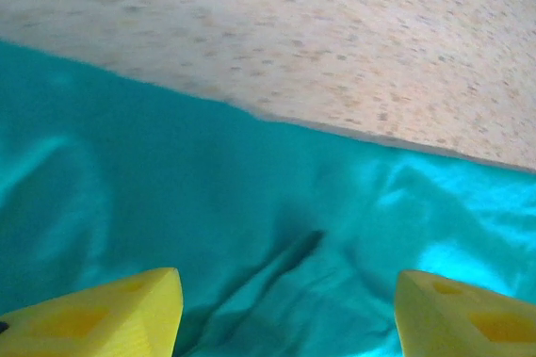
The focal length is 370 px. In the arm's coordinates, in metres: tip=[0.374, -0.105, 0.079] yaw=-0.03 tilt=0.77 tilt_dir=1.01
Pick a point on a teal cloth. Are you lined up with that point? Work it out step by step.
Teal cloth: pixel (289, 225)
Where the gripper would land if it went straight down: (230, 265)
Offset right in the image: about 0.027 m
Offset up in the image: about 0.015 m
Image right, in the arm's axes = (cos(yaw), sin(yaw)) = (cos(-0.03), sin(-0.03)) = (1.000, -0.030)
Image up, in the arm's axes = (-sin(yaw), cos(yaw)) = (0.030, 1.000)
Move = offset right * image right + offset up * image up = 0.027 * (1.000, -0.030) + 0.015 * (0.030, 1.000) = (0.027, 0.014) m
Goal = tip + move = (0.374, -0.105) + (0.027, 0.014) = (0.401, -0.091) m
Length of the move = sqrt(0.027^2 + 0.014^2) = 0.030 m
Lined up (within 0.02 m)? 0.030 >= 0.02, so no
